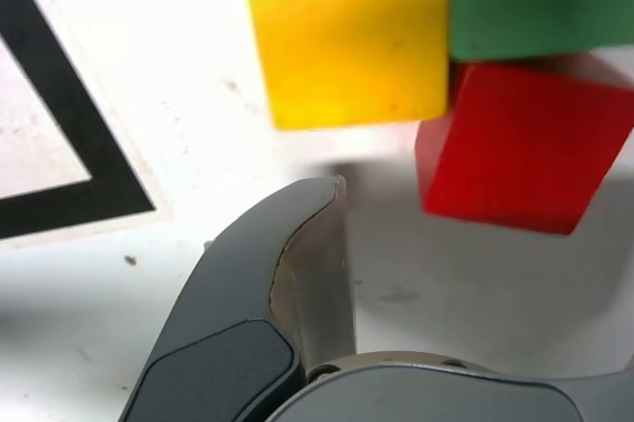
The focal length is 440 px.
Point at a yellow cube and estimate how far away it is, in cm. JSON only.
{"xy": [350, 32], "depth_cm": 8.8}
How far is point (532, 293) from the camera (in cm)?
18.0
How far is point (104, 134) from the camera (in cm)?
15.1
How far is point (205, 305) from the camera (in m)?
0.08
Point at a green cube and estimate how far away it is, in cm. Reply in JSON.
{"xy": [555, 0], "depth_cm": 8.1}
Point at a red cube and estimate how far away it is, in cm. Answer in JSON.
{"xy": [527, 143], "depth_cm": 9.7}
